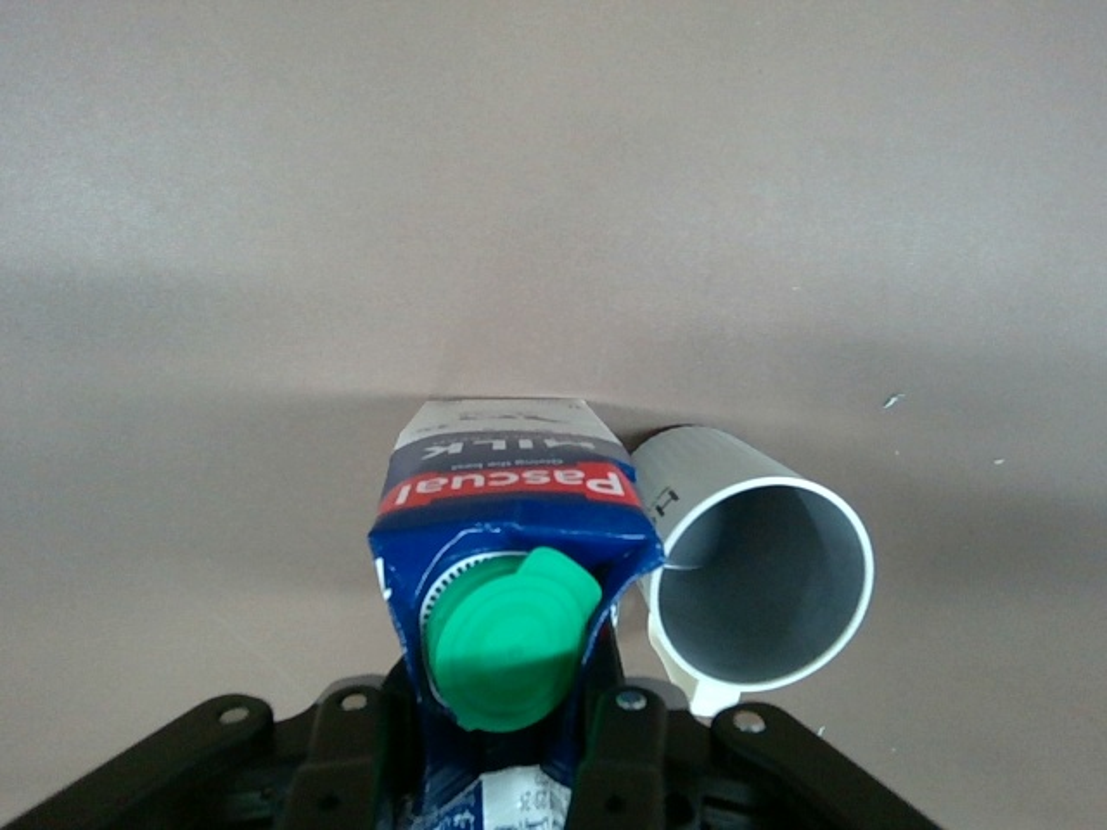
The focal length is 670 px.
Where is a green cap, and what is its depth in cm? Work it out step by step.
Location: (512, 640)
Edge pixels: (474, 728), (531, 552)
Span in pixels = √((531 − 474)² + (728 − 552)²) = 185 px
Physical span ≈ 3.3 cm
Distance from the camera = focal length × physical span / span in pixels = 670 × 3.3 / 185 = 12.0 cm
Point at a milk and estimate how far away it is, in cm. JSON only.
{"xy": [502, 519], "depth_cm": 13.0}
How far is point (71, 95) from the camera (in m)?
0.265
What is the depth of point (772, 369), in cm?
31.5
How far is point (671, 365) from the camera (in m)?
0.310
